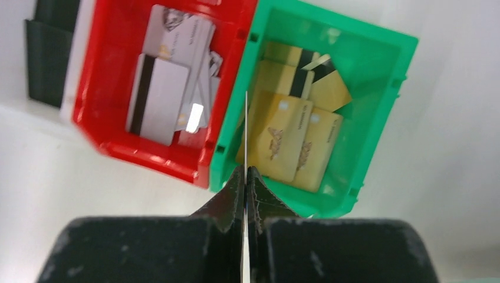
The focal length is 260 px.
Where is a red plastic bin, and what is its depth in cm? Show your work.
Location: (120, 15)
Opposite edges: (86, 55), (230, 93)
Size in the image = sqrt((230 - 86)^2 + (93 - 55)^2) = 149 px
Real size ≈ 11.9 cm
Distance = focal length * real size / size in the image = 260 * 11.9 / 149 = 20.8 cm
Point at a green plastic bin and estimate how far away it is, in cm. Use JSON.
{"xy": [370, 50], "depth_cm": 20.6}
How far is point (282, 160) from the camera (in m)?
0.265
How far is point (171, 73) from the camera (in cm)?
25.7
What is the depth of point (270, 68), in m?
0.255
